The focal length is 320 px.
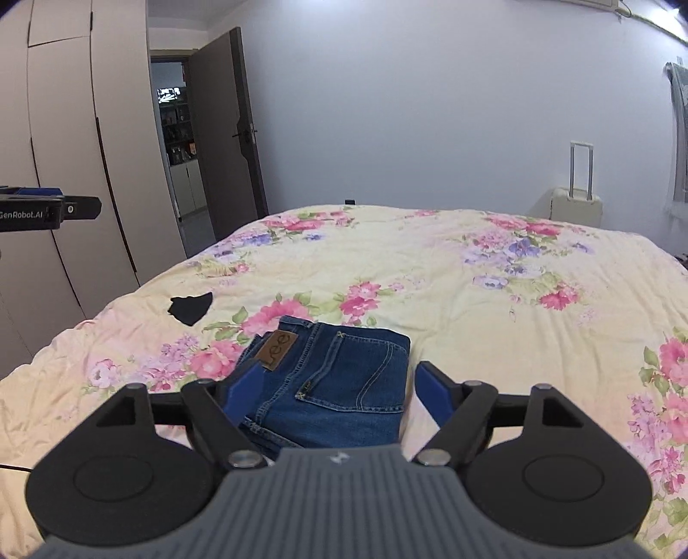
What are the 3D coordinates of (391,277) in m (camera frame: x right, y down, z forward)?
(0.117, -0.027, 0.729)

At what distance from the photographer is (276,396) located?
1.315ft

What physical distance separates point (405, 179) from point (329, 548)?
2328 mm

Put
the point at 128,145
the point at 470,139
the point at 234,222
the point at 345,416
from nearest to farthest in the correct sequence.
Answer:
the point at 345,416
the point at 128,145
the point at 470,139
the point at 234,222

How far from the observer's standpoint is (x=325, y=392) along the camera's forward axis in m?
0.41

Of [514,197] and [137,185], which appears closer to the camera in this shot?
[137,185]

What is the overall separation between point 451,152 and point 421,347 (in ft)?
6.05

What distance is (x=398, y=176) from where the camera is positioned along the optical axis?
2.17 meters

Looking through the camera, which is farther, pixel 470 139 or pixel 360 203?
pixel 360 203

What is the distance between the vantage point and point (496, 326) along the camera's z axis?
52.6 cm

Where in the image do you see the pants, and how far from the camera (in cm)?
(344, 378), 43.3 cm

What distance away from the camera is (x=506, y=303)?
0.58m

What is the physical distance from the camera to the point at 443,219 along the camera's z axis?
1.02 m

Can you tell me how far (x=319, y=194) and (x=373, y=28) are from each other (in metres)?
1.41

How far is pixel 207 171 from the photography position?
2754 mm

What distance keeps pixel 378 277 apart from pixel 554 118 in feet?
5.96

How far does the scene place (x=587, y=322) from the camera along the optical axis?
472 millimetres

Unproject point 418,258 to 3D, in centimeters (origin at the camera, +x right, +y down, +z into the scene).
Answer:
(20.0, -8.0, 80.4)
